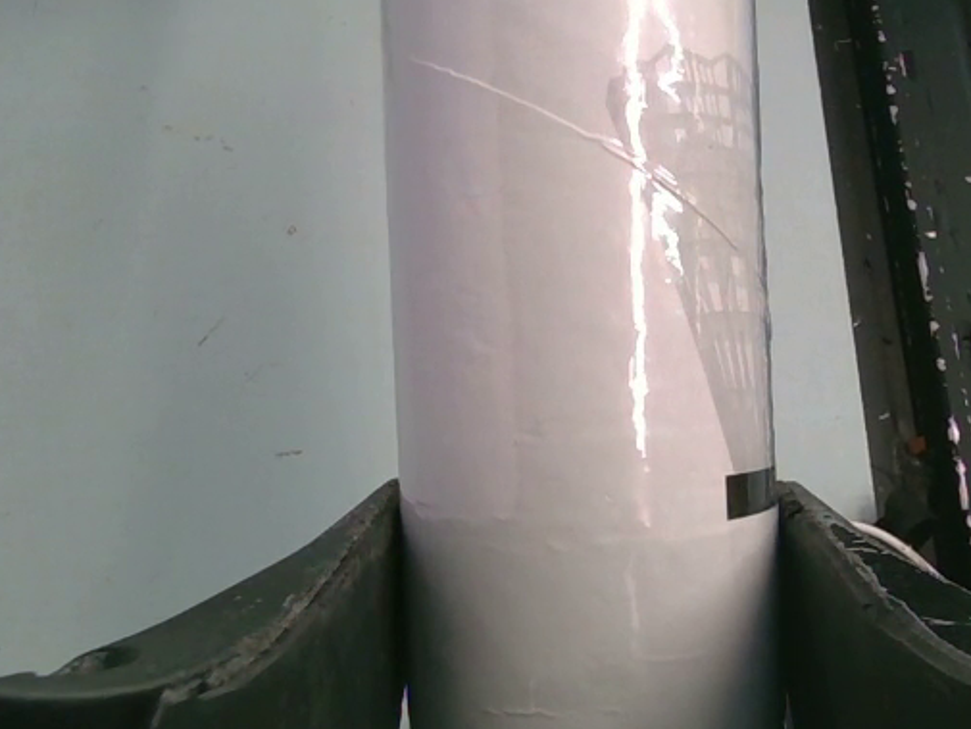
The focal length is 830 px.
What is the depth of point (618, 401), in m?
0.107
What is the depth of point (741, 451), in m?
0.117
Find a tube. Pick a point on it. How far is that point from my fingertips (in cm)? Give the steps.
Where the fingertips would meet: pixel (599, 502), depth ≈ 14.9 cm
Tube: pixel (566, 45), depth ≈ 10.7 cm
Forward = object depth - fingertip depth = 10.7 - 14.9 = -4.2 cm
Right of the fingertips ≈ -0.4 cm
Down from the fingertips ≈ -6.4 cm
Total distance = √(forward² + right² + down²) = √((-4.2)² + (-0.4)² + (-6.4)²) = 7.7 cm
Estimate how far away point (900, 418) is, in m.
0.351
